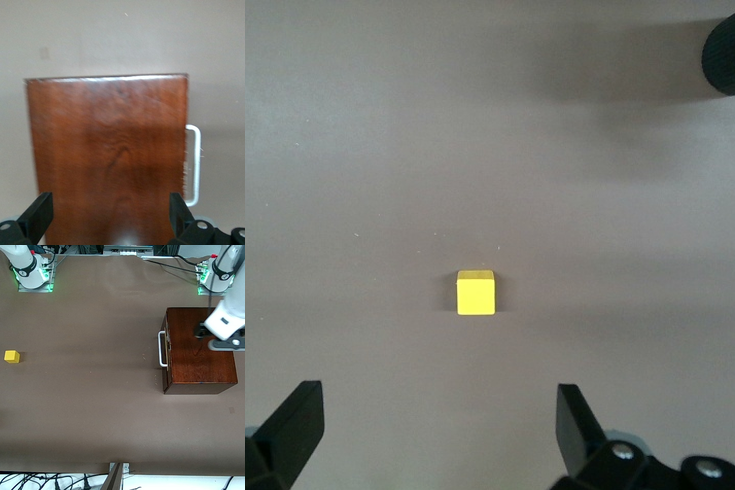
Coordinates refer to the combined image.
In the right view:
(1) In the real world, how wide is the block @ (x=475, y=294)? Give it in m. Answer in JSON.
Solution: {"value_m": 0.051}
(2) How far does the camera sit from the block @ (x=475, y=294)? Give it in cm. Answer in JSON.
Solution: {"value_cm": 52.1}
